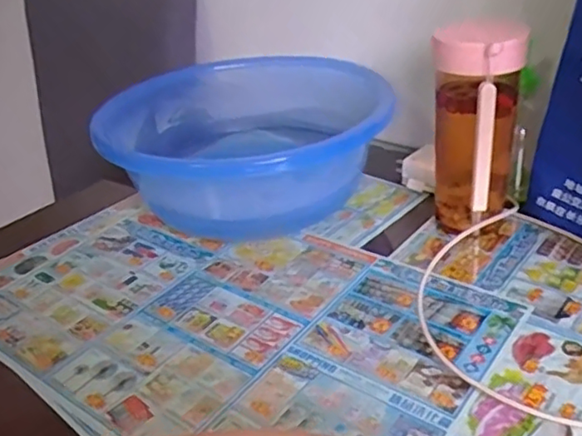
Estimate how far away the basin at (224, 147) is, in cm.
74.3
